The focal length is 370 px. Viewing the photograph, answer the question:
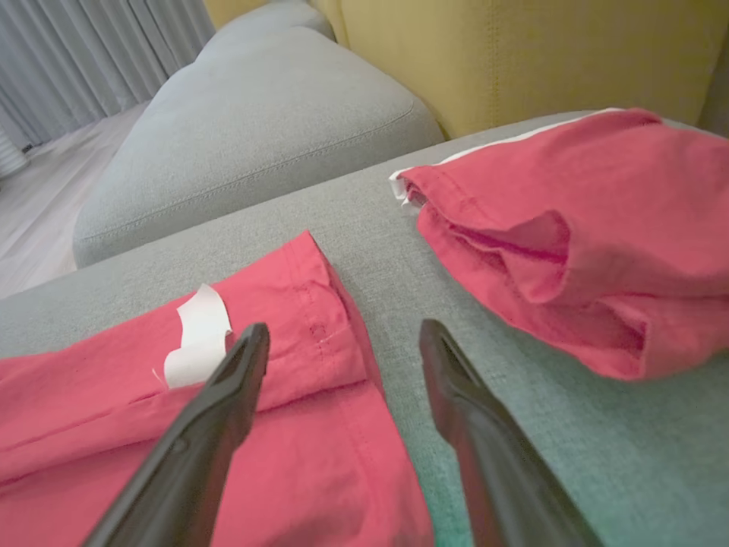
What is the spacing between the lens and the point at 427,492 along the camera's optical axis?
0.12 meters

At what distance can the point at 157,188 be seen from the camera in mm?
487

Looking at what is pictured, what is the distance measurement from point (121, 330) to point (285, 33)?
1179 mm

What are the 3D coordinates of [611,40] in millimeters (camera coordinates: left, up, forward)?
(-254, 240, 410)

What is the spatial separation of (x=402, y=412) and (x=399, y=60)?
687 mm

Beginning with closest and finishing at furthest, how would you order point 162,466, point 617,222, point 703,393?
point 162,466 → point 703,393 → point 617,222

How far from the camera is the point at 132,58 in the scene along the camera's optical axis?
114.00 inches

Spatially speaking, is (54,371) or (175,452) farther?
(54,371)

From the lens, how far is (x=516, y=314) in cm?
13.4

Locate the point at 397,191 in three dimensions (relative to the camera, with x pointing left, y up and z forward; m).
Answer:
(-0.019, 0.048, 0.229)

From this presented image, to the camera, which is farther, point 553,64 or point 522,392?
point 553,64

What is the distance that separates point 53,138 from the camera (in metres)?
3.06

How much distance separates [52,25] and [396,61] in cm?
339.6

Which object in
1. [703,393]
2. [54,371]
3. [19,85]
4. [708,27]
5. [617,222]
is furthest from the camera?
[19,85]

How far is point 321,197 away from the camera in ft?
1.00

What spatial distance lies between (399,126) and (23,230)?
189.3 cm

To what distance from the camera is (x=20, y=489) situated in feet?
0.45

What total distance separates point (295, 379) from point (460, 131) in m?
0.47

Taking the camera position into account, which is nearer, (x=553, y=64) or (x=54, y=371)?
(x=54, y=371)

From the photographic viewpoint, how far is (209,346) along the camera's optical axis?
150mm

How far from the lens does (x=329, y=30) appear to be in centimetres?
147.8

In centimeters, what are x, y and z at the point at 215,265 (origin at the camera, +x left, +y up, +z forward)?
(10.1, 0.5, 24.8)
